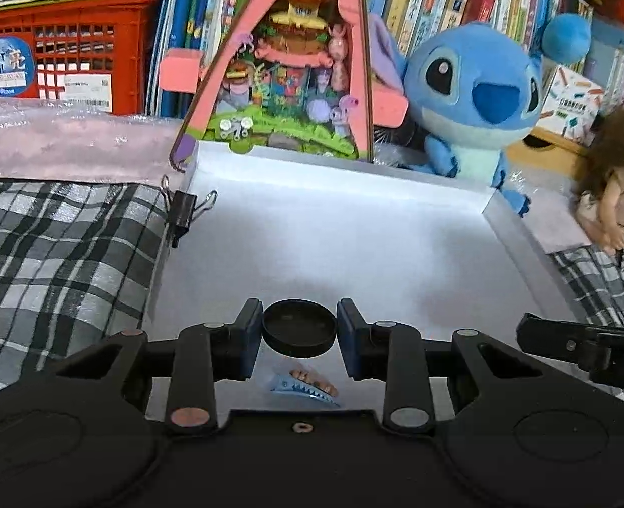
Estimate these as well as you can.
Please report the distance between the lens and point (604, 317).
0.272 m.
Which is at less depth: point (90, 205) or point (522, 261)?
Point (90, 205).
Which is further off, point (74, 158) or point (113, 107)?
Point (113, 107).
